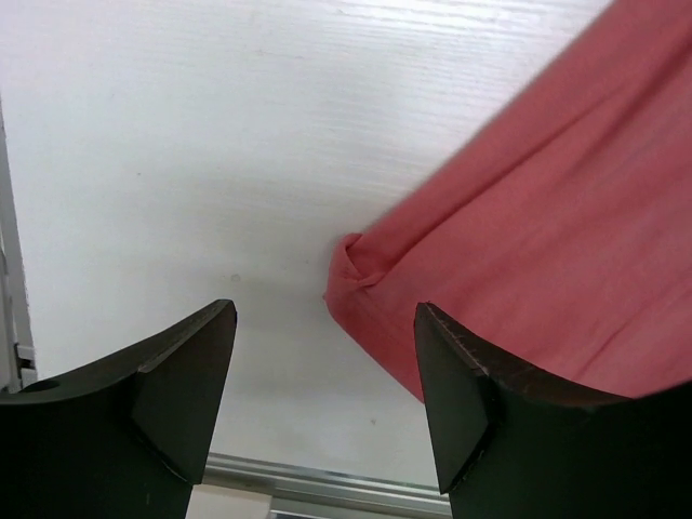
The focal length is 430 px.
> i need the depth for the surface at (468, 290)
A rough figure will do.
about 217 mm
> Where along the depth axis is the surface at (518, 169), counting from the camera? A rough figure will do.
about 198 mm
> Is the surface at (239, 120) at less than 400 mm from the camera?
yes
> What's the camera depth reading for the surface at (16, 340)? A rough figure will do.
about 259 mm
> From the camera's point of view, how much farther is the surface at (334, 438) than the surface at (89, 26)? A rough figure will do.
about 77 mm
